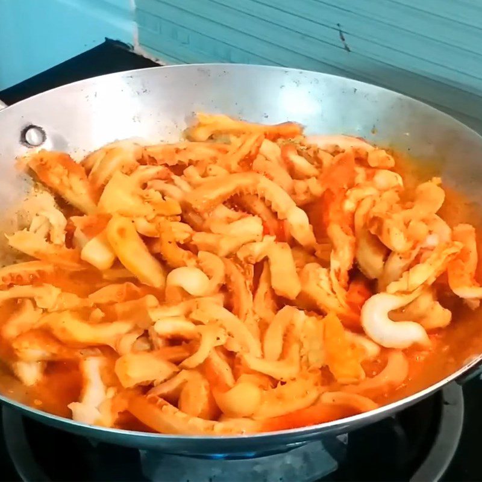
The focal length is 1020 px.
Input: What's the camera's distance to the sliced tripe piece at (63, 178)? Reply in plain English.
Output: It's about 24.4 inches away.
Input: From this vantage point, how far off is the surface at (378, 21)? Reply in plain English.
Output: The depth is 25.8 inches.
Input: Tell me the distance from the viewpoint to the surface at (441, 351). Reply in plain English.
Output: That's 20.8 inches.
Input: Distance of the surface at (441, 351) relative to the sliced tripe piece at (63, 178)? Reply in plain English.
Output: Around 9.8 inches, point to point.
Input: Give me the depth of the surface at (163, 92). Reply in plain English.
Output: About 26.5 inches.
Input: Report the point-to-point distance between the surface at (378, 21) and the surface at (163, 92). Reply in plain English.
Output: It's about 5.8 inches.
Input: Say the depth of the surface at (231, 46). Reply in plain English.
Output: The camera is 29.8 inches from the surface at (231, 46).
